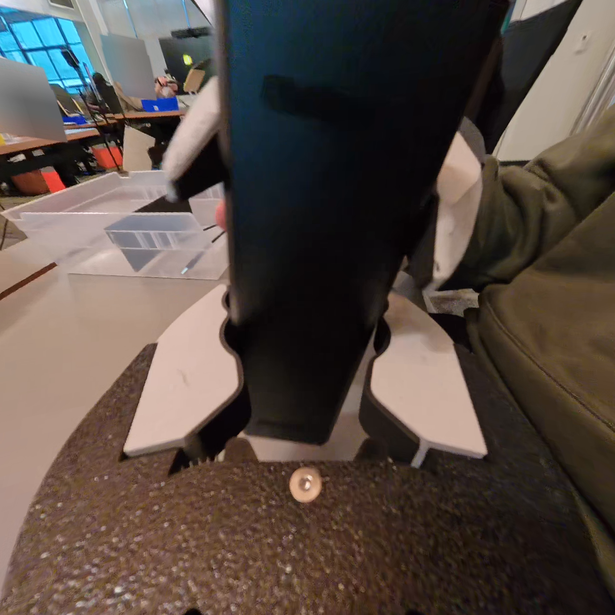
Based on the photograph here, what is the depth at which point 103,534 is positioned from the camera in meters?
0.045

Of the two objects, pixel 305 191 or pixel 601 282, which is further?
pixel 601 282

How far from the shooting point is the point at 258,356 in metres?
0.095

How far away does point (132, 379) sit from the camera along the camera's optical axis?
0.244 ft

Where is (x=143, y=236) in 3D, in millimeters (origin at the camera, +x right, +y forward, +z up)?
(-211, 333, 92)

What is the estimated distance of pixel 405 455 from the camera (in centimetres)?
6.6

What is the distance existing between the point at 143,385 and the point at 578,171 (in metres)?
0.374

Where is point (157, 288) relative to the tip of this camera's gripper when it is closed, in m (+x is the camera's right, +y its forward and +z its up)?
(-0.214, 0.224, 0.017)

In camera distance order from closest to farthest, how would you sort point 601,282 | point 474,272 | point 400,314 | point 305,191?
1. point 305,191
2. point 400,314
3. point 601,282
4. point 474,272

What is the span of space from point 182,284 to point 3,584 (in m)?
0.292

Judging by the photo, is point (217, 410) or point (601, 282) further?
point (601, 282)

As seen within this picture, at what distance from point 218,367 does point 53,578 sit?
47mm

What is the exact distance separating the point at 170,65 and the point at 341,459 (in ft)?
23.621

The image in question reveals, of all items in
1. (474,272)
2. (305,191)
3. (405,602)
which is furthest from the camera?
(474,272)

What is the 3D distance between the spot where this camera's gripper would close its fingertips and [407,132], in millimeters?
96

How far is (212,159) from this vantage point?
0.223 feet

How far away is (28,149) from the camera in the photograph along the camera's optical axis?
1.376 meters

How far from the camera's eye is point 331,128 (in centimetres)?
5.3

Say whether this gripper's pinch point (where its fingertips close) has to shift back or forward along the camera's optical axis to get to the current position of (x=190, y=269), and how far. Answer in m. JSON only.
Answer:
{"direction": "forward", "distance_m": 0.223}

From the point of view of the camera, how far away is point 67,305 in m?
0.348

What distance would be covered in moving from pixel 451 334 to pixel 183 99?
12.813 feet

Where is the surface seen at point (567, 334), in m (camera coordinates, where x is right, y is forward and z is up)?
(0.199, 0.198, -0.021)

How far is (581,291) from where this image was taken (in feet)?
0.701

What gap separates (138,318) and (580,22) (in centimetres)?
447.6

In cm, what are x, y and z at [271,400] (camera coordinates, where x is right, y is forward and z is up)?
(-1.5, 10.8, -3.9)

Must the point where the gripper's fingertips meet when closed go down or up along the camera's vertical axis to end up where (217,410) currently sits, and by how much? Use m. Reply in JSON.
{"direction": "down", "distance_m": 0.037}
